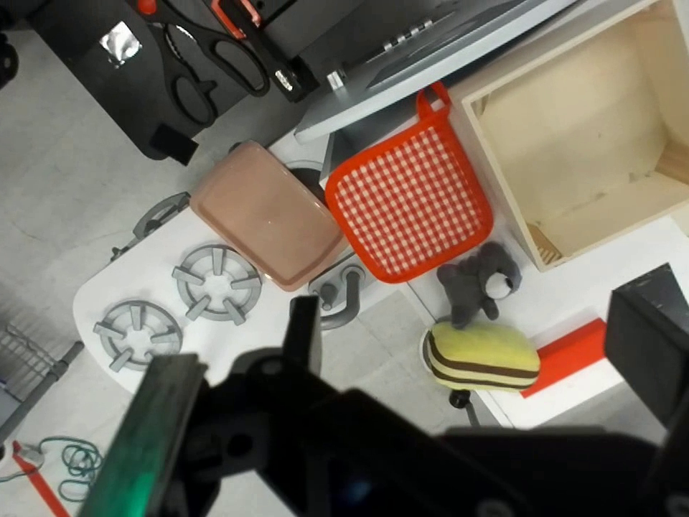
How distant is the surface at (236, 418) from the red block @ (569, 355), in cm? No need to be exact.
It's about 39 cm.
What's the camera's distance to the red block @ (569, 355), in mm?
Around 436 mm.
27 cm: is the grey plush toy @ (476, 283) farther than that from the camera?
yes
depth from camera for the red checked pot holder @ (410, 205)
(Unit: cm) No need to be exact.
It's roughly 40 cm from the lens.
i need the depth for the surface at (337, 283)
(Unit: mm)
Estimated at 830 mm.
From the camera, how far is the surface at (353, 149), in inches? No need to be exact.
Roughly 16 in.
